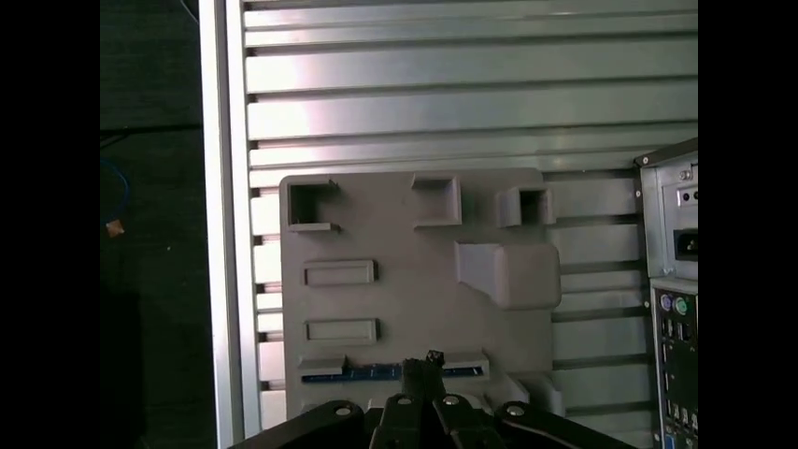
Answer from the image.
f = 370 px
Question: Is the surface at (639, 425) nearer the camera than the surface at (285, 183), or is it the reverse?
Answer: the surface at (285, 183)

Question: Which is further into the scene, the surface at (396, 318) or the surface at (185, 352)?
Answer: the surface at (185, 352)

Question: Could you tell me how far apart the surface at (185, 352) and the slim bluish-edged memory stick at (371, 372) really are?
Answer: about 1047 mm

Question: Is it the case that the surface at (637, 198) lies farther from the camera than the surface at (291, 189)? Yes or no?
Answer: yes

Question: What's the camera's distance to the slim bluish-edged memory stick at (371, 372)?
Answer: about 281 mm

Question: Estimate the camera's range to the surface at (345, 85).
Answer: about 309 mm

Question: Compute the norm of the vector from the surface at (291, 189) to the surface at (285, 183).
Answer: about 5 mm

